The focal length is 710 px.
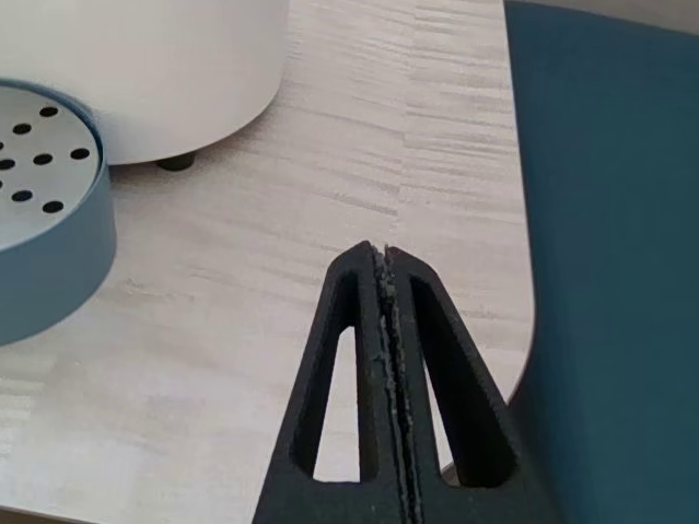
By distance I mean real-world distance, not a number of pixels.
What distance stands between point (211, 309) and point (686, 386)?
1.873 feet

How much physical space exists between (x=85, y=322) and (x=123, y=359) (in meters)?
0.027

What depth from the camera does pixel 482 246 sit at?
1.223 feet

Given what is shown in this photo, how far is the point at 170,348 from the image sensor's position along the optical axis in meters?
0.294

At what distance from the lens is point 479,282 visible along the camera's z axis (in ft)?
1.165

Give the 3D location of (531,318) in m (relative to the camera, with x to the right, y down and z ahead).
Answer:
(0.087, 0.028, 0.345)

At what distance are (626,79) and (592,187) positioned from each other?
0.309m

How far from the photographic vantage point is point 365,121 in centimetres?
43.5

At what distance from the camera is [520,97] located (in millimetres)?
1054

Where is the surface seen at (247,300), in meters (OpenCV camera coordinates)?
(-0.047, 0.018, 0.320)

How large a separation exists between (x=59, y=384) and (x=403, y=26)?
0.370 meters

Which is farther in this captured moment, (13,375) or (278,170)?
(278,170)

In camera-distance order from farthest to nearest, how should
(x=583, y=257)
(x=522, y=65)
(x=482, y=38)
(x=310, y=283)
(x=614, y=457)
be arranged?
(x=522, y=65)
(x=583, y=257)
(x=614, y=457)
(x=482, y=38)
(x=310, y=283)

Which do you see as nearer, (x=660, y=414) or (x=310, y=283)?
(x=310, y=283)

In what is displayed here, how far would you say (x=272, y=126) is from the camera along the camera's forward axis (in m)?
0.419

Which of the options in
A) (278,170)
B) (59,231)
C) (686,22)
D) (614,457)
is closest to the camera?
(59,231)

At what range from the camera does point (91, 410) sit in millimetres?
267

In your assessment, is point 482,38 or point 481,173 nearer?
point 481,173

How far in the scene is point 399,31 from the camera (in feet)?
1.711

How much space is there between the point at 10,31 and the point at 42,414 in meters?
0.165

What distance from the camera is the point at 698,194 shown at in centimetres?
94.4

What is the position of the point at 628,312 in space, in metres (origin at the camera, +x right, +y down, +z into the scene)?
(0.300, 0.055, 0.774)

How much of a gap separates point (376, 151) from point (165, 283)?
0.158 m
